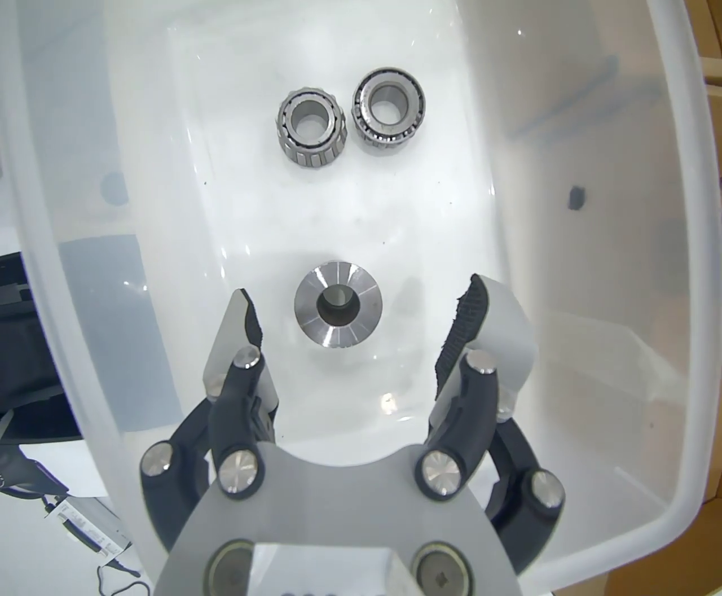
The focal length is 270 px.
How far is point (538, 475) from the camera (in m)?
0.065
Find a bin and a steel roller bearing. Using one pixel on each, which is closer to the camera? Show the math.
Bin: at (557, 168), depth ≈ 11.4 cm
Steel roller bearing: at (307, 104), depth ≈ 13.7 cm
Compare the depths: 11.4 < 13.7
Closer: bin
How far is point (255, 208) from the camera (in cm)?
15.7
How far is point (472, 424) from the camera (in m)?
0.066
